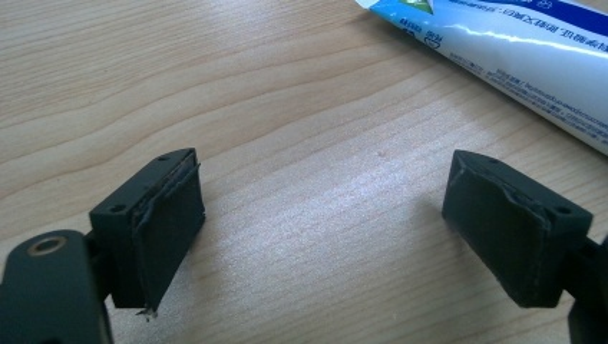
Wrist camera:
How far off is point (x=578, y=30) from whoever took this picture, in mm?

103 mm.

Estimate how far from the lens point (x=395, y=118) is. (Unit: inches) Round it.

5 in.

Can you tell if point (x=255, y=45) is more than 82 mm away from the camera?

Yes.

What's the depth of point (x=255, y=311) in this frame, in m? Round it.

0.09 m.

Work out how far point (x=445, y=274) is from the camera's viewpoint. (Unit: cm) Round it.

10 cm.

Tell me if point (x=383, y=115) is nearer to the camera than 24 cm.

Yes.

